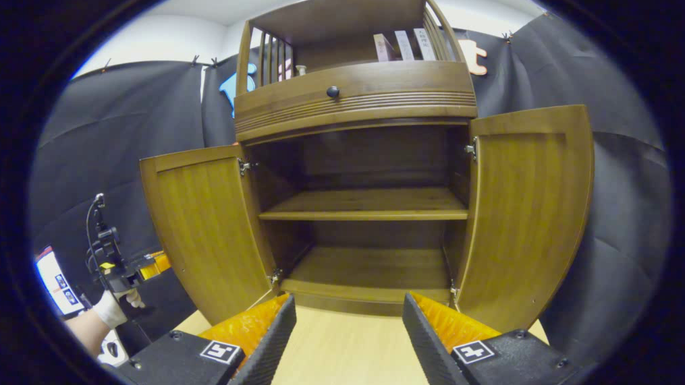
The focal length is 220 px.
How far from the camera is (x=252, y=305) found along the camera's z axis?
512mm

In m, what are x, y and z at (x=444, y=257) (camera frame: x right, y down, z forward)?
(0.374, 0.261, 0.686)

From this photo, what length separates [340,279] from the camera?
2.101 ft

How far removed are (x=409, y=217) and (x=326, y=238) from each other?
0.53 metres

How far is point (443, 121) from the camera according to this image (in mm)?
371

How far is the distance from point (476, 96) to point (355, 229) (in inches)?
36.04

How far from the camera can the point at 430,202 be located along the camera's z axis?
51.0cm

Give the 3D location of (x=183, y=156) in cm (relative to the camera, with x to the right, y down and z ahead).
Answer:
(-34.9, -10.3, 37.2)

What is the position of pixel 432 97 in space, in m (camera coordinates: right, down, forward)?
(0.174, -0.219, 0.362)

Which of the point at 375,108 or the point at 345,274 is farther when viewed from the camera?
the point at 345,274

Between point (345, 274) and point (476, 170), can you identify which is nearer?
point (476, 170)

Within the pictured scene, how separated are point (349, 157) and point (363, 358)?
2.458 feet

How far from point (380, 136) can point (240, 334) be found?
30.59 inches

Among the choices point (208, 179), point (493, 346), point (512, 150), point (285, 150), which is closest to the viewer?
point (493, 346)

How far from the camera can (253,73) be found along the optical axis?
94.9 cm

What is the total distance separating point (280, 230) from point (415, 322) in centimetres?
64.0

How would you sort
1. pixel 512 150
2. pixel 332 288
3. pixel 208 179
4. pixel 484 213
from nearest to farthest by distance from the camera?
pixel 512 150
pixel 484 213
pixel 208 179
pixel 332 288

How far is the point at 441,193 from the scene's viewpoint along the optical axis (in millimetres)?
591

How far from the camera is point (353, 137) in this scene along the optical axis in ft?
2.58

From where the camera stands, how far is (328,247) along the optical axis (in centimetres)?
89.2

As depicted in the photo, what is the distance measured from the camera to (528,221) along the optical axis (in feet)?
0.68

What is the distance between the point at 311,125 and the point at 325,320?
2.013 feet

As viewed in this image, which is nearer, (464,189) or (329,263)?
(464,189)
